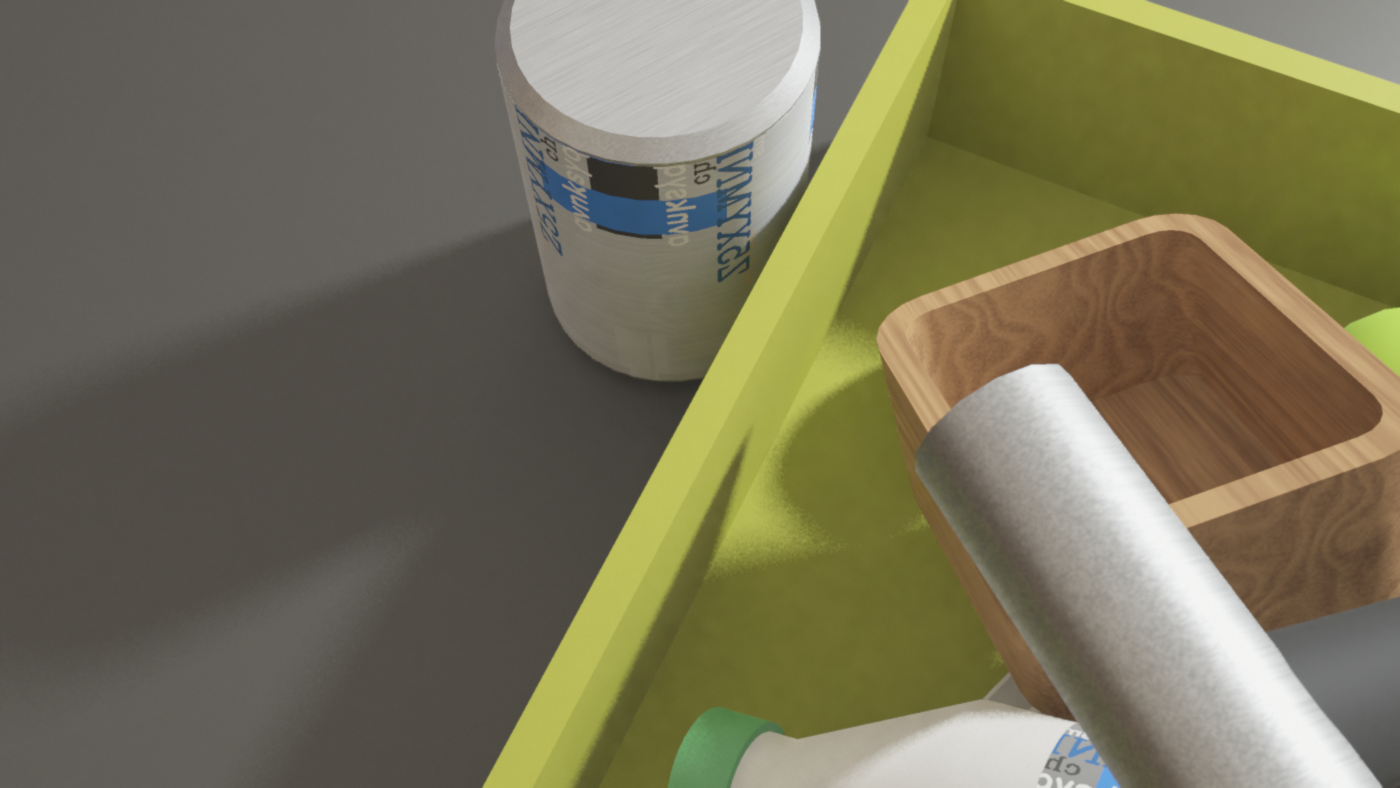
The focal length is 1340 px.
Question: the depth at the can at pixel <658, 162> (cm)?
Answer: 28.9 centimeters.

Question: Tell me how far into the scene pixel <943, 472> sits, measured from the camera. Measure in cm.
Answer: 19.2 centimeters.

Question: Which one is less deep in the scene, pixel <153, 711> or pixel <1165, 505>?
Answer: Pixel <1165, 505>.

